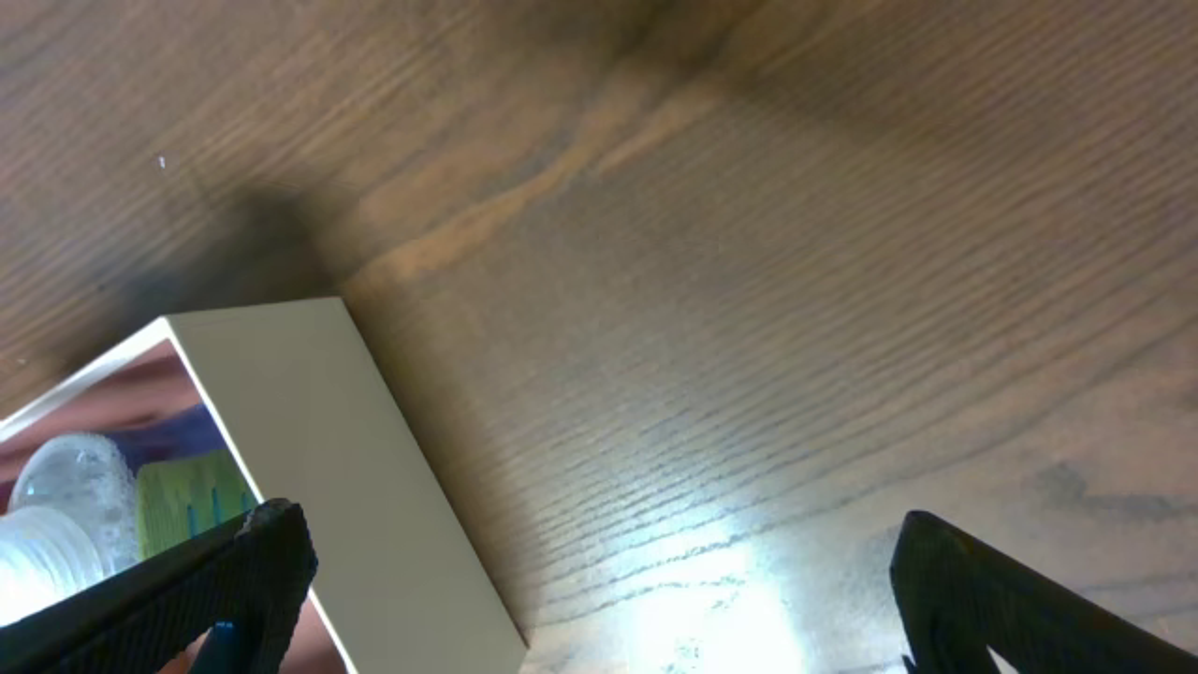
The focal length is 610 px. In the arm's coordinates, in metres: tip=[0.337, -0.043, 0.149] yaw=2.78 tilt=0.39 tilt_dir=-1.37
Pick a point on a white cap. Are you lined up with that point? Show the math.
White cap: pixel (51, 568)
Going straight down, the gripper lands at: (678, 379)
Error right in the image ≈ -0.175 m
Error up in the image ≈ -0.045 m
Image right, in the arm's axes = (cos(yaw), sin(yaw)) = (cos(2.78), sin(2.78)) = (-0.935, 0.354)
Image up, in the arm's axes = (-sin(yaw), cos(yaw)) = (-0.354, -0.935)
Move = error right × image right + error up × image up = -0.175 × (-0.935, 0.354) + (-0.045) × (-0.354, -0.935) = (0.180, -0.020) m
New position = tip + move = (0.337, -0.043) + (0.180, -0.020) = (0.517, -0.063) m
Distance to move = √(0.180² + (-0.020)²) = 0.181 m
Lined up (within 0.02 m)? 0.181 ≥ 0.02, so no
